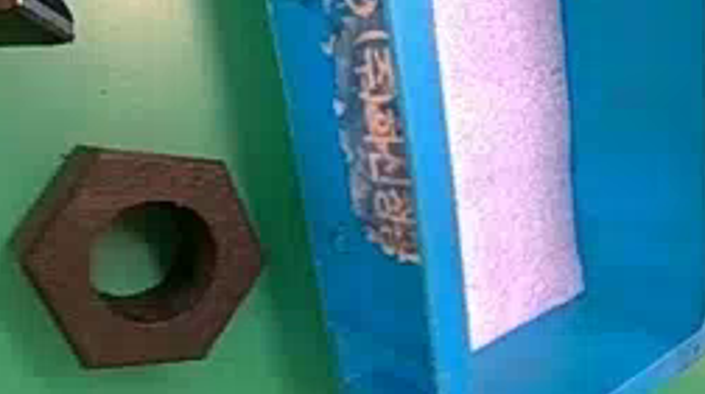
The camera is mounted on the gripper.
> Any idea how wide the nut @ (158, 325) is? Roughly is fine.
Approximately 9 cm.
